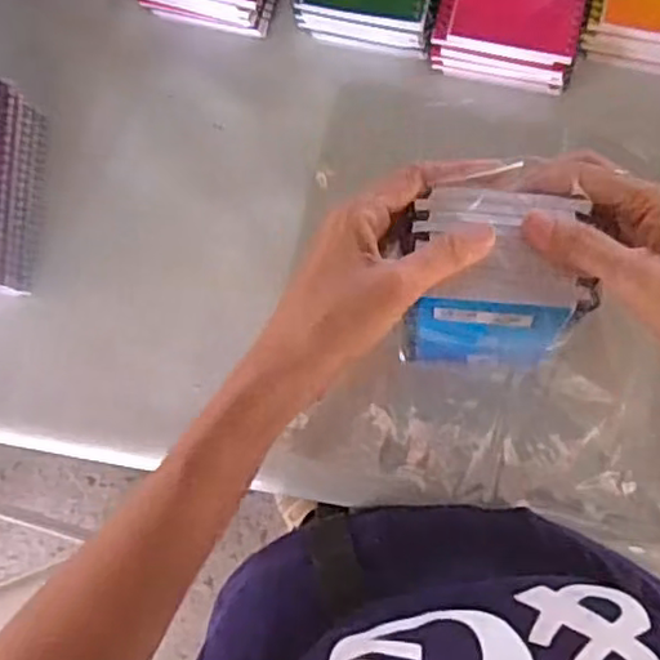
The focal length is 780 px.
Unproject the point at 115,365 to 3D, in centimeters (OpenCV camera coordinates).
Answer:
(-14.0, 2.2, 52.0)

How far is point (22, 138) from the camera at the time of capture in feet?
1.676

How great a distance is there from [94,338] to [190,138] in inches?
5.84

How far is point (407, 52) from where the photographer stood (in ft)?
1.718

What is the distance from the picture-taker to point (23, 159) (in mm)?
513

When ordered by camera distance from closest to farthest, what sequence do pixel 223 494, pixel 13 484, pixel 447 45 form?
pixel 223 494 → pixel 447 45 → pixel 13 484

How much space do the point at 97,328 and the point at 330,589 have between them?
24.2 cm

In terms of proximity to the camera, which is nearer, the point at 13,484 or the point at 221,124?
the point at 221,124

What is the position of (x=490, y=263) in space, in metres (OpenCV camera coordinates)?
(0.078, -0.033, 0.375)

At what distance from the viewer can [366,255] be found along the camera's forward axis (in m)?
0.369

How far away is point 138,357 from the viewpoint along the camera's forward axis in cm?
51.9

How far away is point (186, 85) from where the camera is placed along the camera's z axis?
53.5 centimetres

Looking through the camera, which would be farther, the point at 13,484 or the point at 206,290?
the point at 13,484

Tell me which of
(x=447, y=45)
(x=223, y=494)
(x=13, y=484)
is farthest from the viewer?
(x=13, y=484)

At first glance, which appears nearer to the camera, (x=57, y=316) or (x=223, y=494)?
(x=223, y=494)

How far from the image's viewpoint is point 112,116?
0.536 metres

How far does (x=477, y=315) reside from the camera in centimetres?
39.6

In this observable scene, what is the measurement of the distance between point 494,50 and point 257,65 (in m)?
0.161

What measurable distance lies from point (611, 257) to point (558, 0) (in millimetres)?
215

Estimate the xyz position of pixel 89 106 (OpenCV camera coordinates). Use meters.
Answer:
(-0.164, -0.154, 0.538)

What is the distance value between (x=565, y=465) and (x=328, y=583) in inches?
6.87

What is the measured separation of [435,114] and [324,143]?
0.258 feet

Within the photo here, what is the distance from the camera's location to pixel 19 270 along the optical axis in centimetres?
51.4
